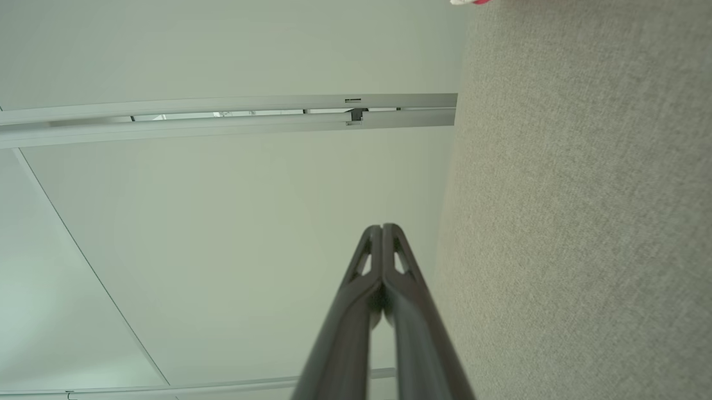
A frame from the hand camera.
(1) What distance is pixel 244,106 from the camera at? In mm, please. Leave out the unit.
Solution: 715
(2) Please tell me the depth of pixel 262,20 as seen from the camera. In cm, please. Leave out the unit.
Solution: 63.2
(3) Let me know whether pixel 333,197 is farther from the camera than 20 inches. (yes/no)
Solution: Yes
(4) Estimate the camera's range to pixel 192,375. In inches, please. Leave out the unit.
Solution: 45.5
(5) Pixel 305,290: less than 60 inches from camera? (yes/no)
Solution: Yes
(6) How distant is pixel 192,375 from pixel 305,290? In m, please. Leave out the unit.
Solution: 0.599
